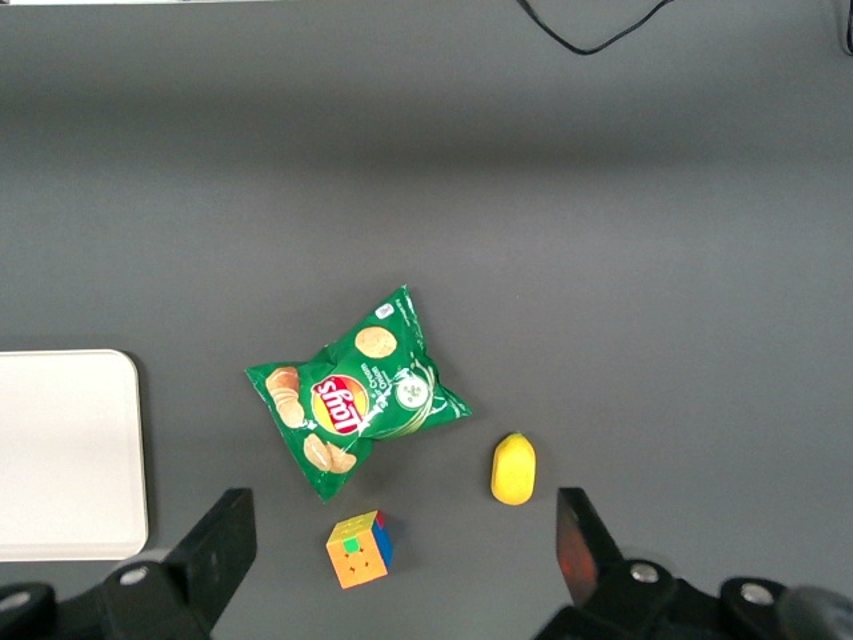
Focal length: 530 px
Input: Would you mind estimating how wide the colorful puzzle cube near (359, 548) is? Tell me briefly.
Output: Somewhere near 6.3 cm.
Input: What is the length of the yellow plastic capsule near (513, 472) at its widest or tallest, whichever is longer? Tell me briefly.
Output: 8.0 cm end to end.
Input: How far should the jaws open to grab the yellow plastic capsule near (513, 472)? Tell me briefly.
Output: Best guess: 4.5 cm.
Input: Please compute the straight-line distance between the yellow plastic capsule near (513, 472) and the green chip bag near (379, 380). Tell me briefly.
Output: 17.8 cm or so.
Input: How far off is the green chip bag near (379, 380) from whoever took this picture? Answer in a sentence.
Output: The depth is 55.4 cm.
